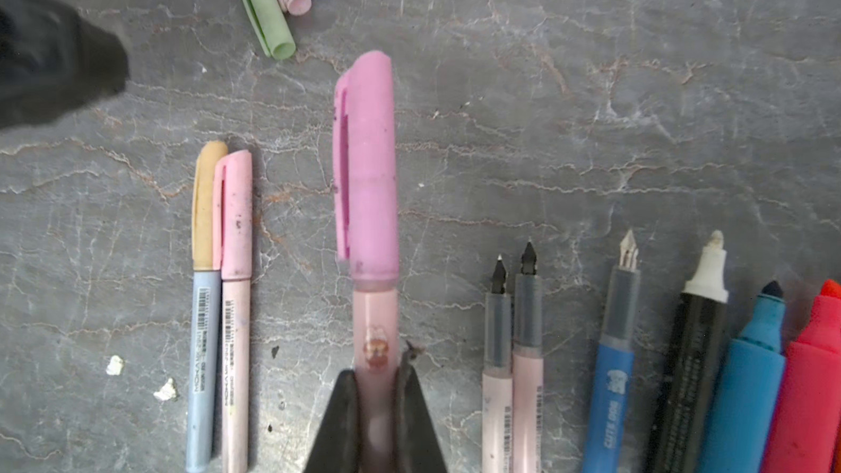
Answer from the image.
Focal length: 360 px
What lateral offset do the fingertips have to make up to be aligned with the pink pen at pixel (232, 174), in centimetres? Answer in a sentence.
The arm's lateral step to align the jaws with the pink pen at pixel (232, 174) is 6.7 cm to the left.
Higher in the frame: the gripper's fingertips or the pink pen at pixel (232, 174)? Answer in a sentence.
In the frame, the pink pen at pixel (232, 174) appears higher than the gripper's fingertips.
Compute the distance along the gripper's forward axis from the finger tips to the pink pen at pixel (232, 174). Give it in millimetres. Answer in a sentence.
The forward offset of the pink pen at pixel (232, 174) from the gripper's fingertips along the gripper's pointing direction is 94 mm.
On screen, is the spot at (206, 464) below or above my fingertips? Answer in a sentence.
The spot at (206, 464) appears below the fingertips in the photo.
